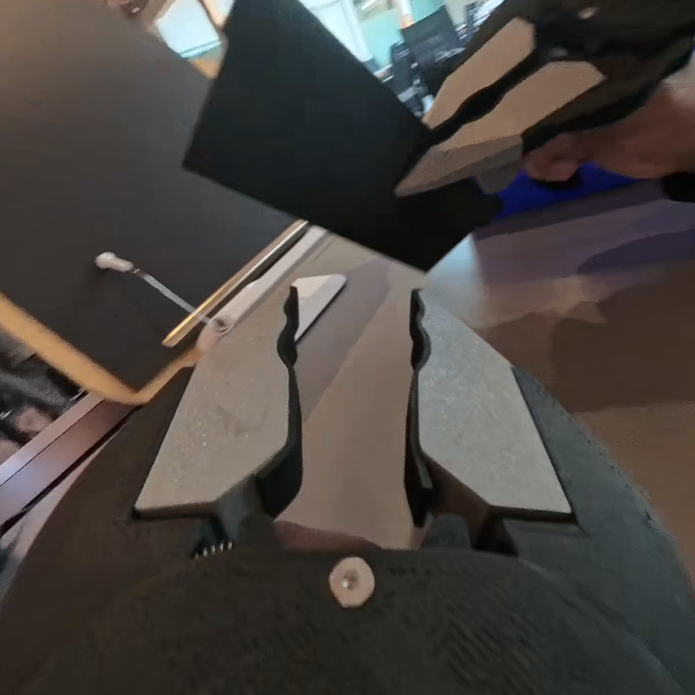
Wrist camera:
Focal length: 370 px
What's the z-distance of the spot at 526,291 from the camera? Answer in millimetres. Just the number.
287
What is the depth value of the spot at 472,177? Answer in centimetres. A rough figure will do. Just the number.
20
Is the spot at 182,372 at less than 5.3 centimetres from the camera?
Nope
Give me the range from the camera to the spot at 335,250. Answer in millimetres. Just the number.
549
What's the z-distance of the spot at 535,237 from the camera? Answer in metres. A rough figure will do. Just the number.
0.34
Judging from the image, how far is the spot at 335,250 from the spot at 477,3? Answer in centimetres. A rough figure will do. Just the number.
606
